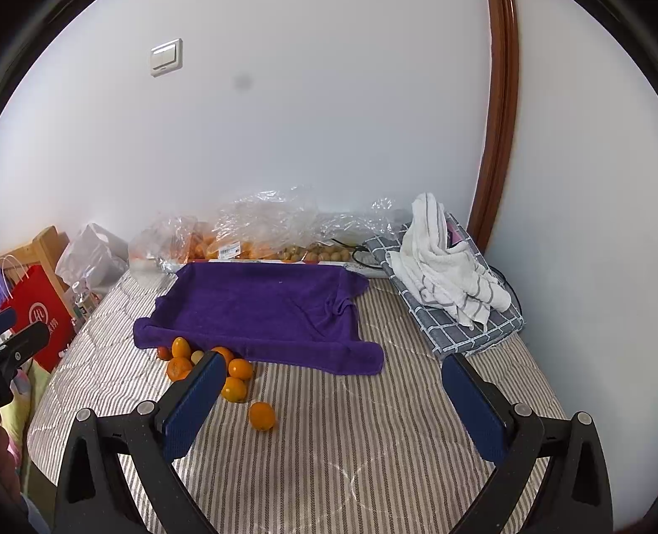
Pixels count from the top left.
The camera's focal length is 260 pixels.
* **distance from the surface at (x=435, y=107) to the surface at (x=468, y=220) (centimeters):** 32.7
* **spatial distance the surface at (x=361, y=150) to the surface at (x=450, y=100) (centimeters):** 26.2
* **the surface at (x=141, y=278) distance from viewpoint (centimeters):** 50.9
